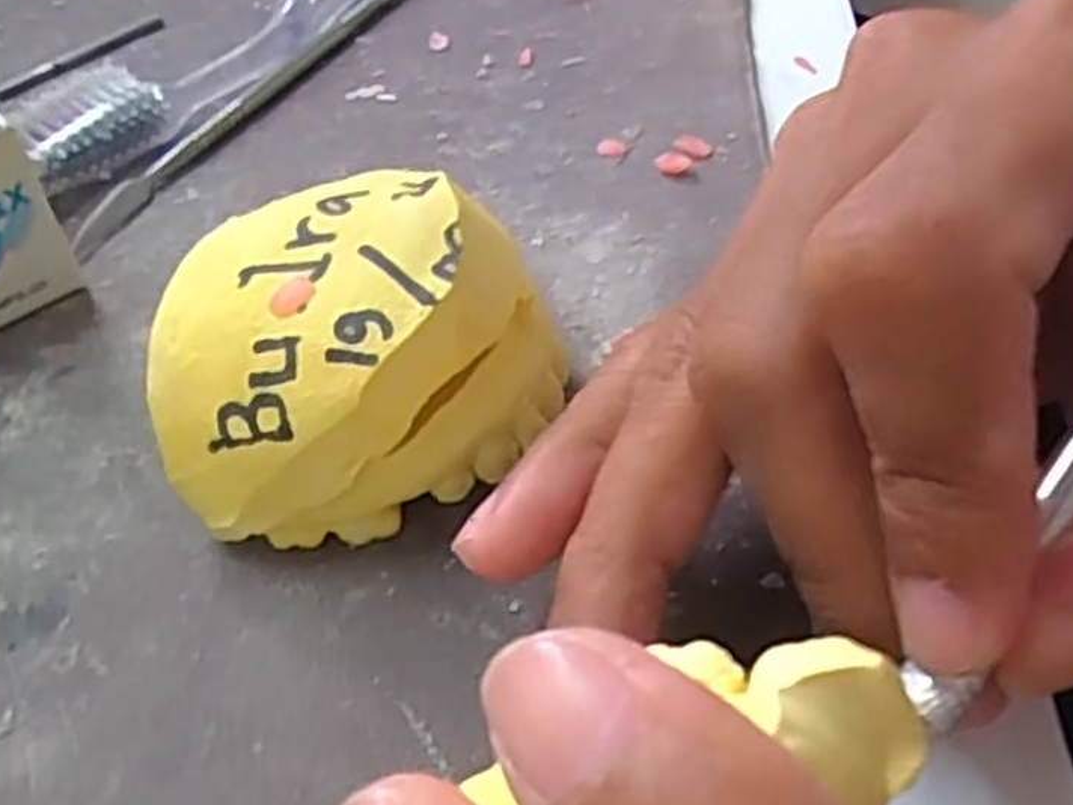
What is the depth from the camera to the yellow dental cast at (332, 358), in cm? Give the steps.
Edges: (146, 358), (570, 358)
Physical span parallel to the image plane ~ 6.5 cm
Apparent span = 570 - 146 = 424 px
Focal length ~ 1080 px
Distance = focal length * physical span / apparent span = 1080 * 6.5 / 424 = 16.6 cm
